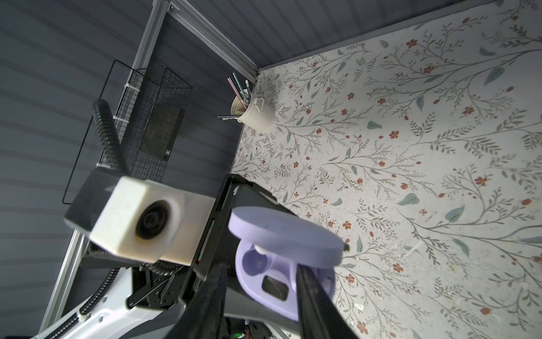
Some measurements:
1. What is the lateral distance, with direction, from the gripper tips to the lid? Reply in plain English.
Roughly 8 millimeters to the right.
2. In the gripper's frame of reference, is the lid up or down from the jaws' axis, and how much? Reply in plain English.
Estimate: 26 millimeters up.
